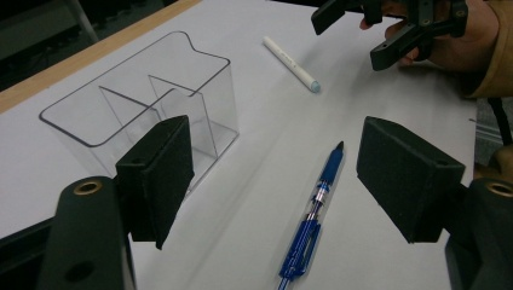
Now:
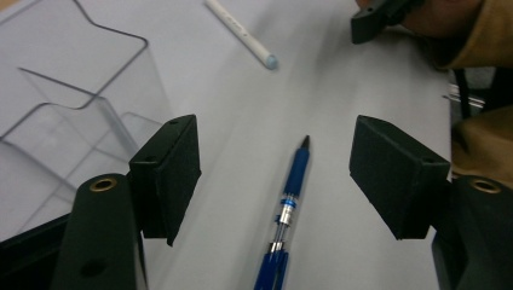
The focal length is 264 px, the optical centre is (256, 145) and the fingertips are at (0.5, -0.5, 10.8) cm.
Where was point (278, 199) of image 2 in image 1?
[314, 186]
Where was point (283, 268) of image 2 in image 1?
[315, 236]
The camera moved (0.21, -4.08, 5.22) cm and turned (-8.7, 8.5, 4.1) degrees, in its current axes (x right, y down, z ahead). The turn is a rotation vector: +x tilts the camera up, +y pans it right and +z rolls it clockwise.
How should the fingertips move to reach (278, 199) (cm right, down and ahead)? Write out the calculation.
In image 1: (314, 186)
Lens distortion: small
With the camera's turn undone = (314, 186) rotated by (8.7, -8.5, -4.1) degrees = (275, 142)
Shift in y = 142 - 199 = -57 px
Pixels from centre = 142 - 145 = -3 px
Depth = (focal length * move down - pixels from centre * move ahead) / shift = (264 * (-4.08) - (-3) * 5.22) / (-57) = (-1077.12 - (-15.66)) / (-57) = -1061.46 / (-57) = 18.6 cm
Right of the camera = (x - centre x) * depth / focal length = (278 - 256) * 18.6 / 264 = 1.6 cm
Down from the camera = (y - centre y) * depth / focal length = (199 - 145) * 18.6 / 264 = 3.8 cm
From the fingertips = (right, down, depth) - fingertips = (1.6, 3.8, 18.6) - (0.5, -0.5, 10.8) = (1.1, 4.3, 7.8) cm
Between the fingers? no
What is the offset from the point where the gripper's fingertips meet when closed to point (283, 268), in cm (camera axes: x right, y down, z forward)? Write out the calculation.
In image 1: (315, 236)
Lens distortion: small
With the camera's turn undone = (315, 236) rotated by (8.7, -8.5, -4.1) degrees = (278, 189)
Shift in y = 189 - 268 = -79 px
Pixels from centre = 189 - 145 = 44 px
Depth = (focal length * move down - pixels from centre * move ahead) / shift = (264 * (-4.08) - 44 * 5.22) / (-79) = (-1077.12 - 229.68) / (-79) = -1306.8 / (-79) = 16.5 cm
Right of the camera = (x - centre x) * depth / focal length = (283 - 256) * 16.5 / 264 = 1.7 cm
Down from the camera = (y - centre y) * depth / focal length = (268 - 145) * 16.5 / 264 = 7.7 cm
From the fingertips = (right, down, depth) - fingertips = (1.7, 7.7, 16.5) - (0.5, -0.5, 10.8) = (1.2, 8.2, 5.7) cm
Between the fingers? no
